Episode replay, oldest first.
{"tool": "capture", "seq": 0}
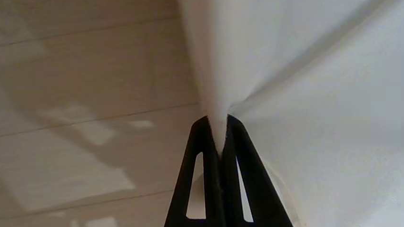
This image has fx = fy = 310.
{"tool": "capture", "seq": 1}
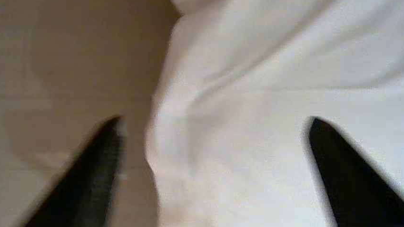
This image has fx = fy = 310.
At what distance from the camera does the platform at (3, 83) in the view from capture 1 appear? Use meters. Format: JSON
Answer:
{"estimate_m": 0.780}
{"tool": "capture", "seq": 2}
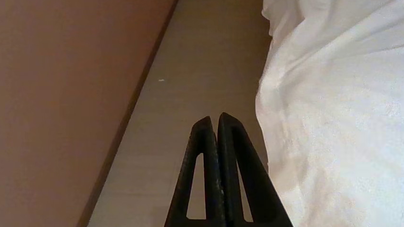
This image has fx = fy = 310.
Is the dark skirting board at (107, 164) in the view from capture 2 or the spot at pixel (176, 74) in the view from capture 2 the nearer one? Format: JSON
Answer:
{"estimate": "dark skirting board at (107, 164) in the view from capture 2"}
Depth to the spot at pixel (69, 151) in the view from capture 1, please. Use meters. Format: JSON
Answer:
{"estimate_m": 0.786}
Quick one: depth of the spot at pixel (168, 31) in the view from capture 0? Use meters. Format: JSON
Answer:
{"estimate_m": 0.666}
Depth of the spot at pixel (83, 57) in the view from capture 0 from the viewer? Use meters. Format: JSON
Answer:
{"estimate_m": 0.660}
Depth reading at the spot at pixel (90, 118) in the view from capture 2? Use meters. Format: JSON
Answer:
{"estimate_m": 1.050}
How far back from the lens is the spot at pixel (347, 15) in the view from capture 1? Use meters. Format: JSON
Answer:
{"estimate_m": 0.320}
